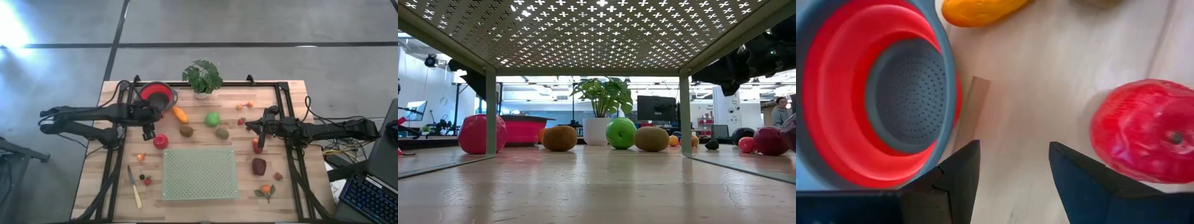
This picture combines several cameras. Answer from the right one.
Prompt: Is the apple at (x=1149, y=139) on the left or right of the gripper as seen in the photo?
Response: right

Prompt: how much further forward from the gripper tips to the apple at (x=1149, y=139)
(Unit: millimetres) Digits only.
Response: 16

